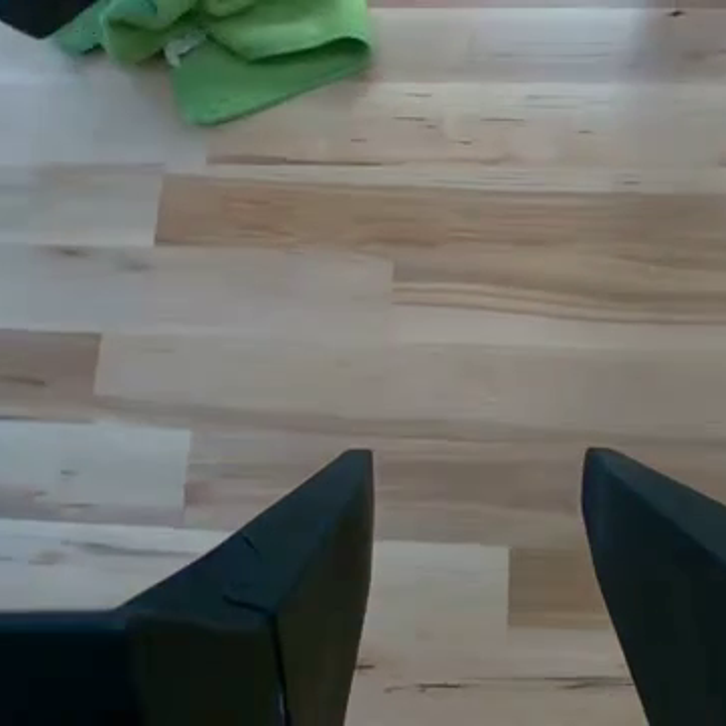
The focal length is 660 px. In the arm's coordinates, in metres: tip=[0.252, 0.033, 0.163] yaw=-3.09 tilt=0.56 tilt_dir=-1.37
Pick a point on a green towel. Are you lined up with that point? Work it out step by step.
Green towel: pixel (251, 51)
Where the gripper would land: (491, 486)
Error right in the image ≈ -0.114 m
Error up in the image ≈ 0.211 m
Image right, in the arm's axes = (cos(yaw), sin(yaw)) = (cos(-3.09), sin(-3.09)) = (-0.999, -0.052)
Image up, in the arm's axes = (-sin(yaw), cos(yaw)) = (0.052, -0.999)
Move = error right × image right + error up × image up = -0.114 × (-0.999, -0.052) + 0.211 × (0.052, -0.999) = (0.125, -0.205) m
Target = tip + move = (0.252, 0.033) + (0.125, -0.205) = (0.377, -0.172) m
Distance to move = √(0.125² + (-0.205)²) = 0.240 m
Lined up (within 0.02 m)? 0.240 ≥ 0.02, so no
